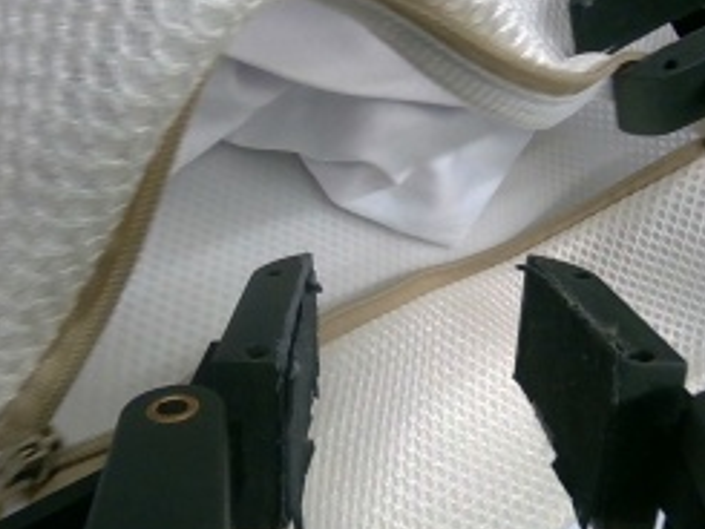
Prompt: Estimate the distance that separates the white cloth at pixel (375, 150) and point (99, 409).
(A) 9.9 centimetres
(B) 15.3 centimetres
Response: A

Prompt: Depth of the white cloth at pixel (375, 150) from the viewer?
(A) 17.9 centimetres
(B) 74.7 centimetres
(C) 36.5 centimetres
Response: A

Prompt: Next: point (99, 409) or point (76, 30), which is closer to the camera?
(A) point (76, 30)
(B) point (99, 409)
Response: A

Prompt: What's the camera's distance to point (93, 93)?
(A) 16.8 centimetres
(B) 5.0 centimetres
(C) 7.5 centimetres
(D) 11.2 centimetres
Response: C

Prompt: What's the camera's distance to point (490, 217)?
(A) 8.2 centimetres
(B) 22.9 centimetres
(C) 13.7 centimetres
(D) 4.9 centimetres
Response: B

